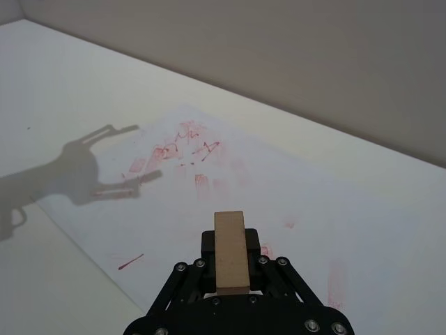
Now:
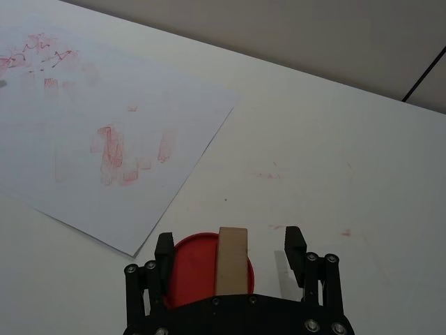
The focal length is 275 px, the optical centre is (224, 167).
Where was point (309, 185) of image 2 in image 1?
out of view
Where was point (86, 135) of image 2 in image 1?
hidden
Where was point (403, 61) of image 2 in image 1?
out of view
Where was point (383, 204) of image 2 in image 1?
out of view
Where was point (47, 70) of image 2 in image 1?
[197, 163]
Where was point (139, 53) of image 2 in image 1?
[288, 150]
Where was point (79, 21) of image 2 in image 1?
[224, 108]
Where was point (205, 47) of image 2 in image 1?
[361, 148]
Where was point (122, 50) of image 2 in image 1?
[270, 145]
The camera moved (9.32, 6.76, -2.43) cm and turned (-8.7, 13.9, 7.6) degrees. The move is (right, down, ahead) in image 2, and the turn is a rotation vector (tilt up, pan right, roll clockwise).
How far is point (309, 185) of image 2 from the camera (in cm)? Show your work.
In image 1: out of view, so can't triangulate
Estimated depth ≈ 25.2 cm
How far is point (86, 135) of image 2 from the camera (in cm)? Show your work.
In image 1: hidden, so can't triangulate
Estimated depth ≈ 25.5 cm
